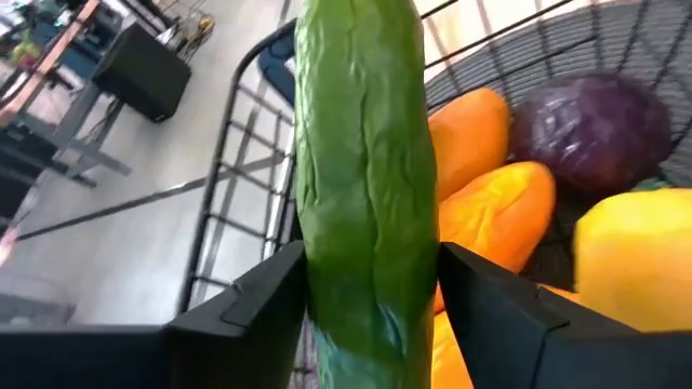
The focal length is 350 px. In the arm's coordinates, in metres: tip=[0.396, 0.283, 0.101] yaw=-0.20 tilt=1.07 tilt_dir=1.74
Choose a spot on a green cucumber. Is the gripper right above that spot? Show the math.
Green cucumber: pixel (362, 162)
Spot straight below the gripper: (380, 258)
Gap right in the image: about 0.015 m (measured parallel to the ground, though from here the point appears left of the landing spot)
Gap up in the image: about 0.006 m
Image right, in the arm's axes = (cos(yaw), sin(yaw)) = (cos(-0.20), sin(-0.20)) = (0.980, -0.199)
Image up, in the arm's axes = (-sin(yaw), cos(yaw)) = (0.199, 0.980)
Move = gap right * image right + gap up * image up = 0.015 * (0.980, -0.199) + 0.006 * (0.199, 0.980) = (0.016, 0.003) m
Target = tip + move = (0.396, 0.283) + (0.016, 0.003) = (0.412, 0.286) m
Length of the move = sqrt(0.016^2 + 0.003^2) = 0.016 m
Lined up (within 0.02 m)? 0.016 < 0.02, so yes
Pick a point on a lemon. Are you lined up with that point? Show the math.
Lemon: pixel (638, 259)
Spot straight below the gripper: (380, 258)
Gap right in the image: about 0.065 m
Gap up in the image: about -0.006 m
Image right, in the arm's axes = (cos(yaw), sin(yaw)) = (cos(-0.20), sin(-0.20)) = (0.980, -0.199)
Image up, in the arm's axes = (-sin(yaw), cos(yaw)) = (0.199, 0.980)
Move = gap right * image right + gap up * image up = 0.065 * (0.980, -0.199) + (-0.006) * (0.199, 0.980) = (0.063, -0.019) m
Target = tip + move = (0.396, 0.283) + (0.063, -0.019) = (0.459, 0.264) m
Length of the move = sqrt(0.063^2 + (-0.019)^2) = 0.066 m
Lined up (within 0.02 m)? 0.066 >= 0.02, so no
